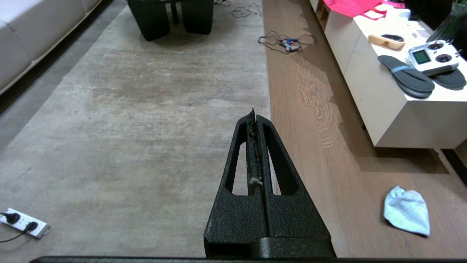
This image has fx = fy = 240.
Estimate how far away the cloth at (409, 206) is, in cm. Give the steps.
True span: about 18.1 cm
Edge pixels: (403, 230), (414, 190)
Span in the image = sqrt((414 - 403)^2 + (230 - 190)^2) = 41 px
Distance = focal length * true span / span in the image = 240 * 18.1 / 41 = 106.0 cm
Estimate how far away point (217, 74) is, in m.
1.67
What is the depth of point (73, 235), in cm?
96.6
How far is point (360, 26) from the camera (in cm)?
128.8
